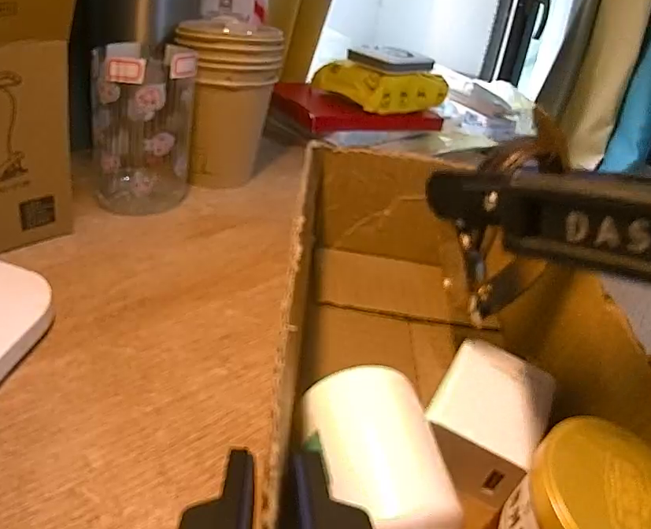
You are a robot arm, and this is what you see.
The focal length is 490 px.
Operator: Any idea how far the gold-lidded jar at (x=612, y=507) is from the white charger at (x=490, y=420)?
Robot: The distance is about 7.0 cm.
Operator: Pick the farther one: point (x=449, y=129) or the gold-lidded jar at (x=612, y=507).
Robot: Point (x=449, y=129) sits farther back.
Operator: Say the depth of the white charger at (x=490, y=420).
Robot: Roughly 15.8 cm from the viewpoint.
